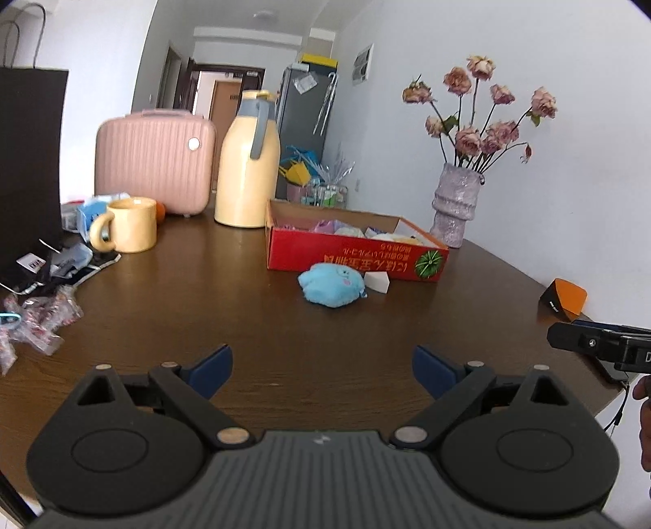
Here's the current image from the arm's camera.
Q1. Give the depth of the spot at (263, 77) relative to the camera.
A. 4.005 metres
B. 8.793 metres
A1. A

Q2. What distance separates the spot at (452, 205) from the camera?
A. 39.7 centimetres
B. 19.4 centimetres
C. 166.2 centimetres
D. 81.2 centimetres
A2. D

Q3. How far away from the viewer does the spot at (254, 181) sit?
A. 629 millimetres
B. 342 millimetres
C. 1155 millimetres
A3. A

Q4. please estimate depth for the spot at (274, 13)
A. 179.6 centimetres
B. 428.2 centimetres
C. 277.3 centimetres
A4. C

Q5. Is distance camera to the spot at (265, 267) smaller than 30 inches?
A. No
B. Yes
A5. B

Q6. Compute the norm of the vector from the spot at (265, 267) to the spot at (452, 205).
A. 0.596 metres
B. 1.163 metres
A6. A

